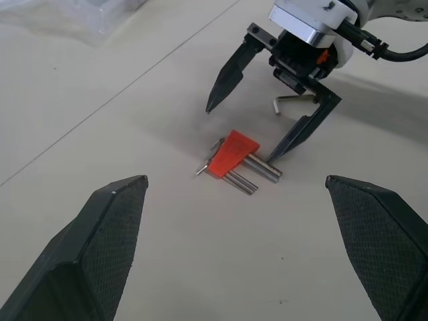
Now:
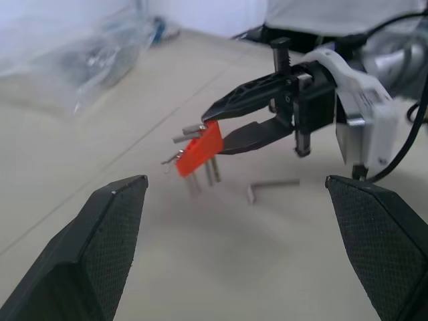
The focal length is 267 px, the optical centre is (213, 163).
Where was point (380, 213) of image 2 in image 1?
on the gripper
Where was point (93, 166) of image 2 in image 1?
[117, 85]
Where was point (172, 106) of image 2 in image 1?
[198, 26]
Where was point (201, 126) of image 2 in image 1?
moved
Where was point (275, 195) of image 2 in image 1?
[303, 111]
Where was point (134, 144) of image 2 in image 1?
[157, 64]
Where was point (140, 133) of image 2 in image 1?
[163, 53]
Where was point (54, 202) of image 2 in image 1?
[81, 117]
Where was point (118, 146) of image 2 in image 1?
[141, 67]
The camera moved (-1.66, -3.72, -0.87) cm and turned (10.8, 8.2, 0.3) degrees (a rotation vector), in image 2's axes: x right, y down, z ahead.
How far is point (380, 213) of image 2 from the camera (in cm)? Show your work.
Same point in image 1: it moves with the camera, so can't triangulate
Depth by eye: about 7.0 cm
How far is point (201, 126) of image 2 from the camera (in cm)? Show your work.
Same point in image 1: it moved, so can't triangulate
Depth by eye: about 20.3 cm
